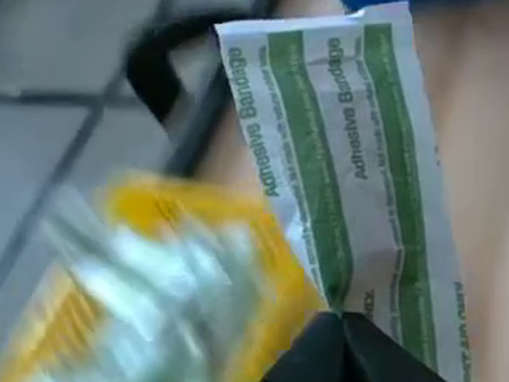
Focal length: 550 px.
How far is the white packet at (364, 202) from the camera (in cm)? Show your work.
True size ~ 3.3 cm
Edge pixels: (280, 220), (441, 187)
Size in the image = sqrt((441 - 280)**2 + (220 - 187)**2) = 164 px
Distance = focal length * true size / size in the image = 550 * 3.3 / 164 = 11.1 cm
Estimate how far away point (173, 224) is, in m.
0.260
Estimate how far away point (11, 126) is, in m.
2.039
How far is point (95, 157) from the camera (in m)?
1.775
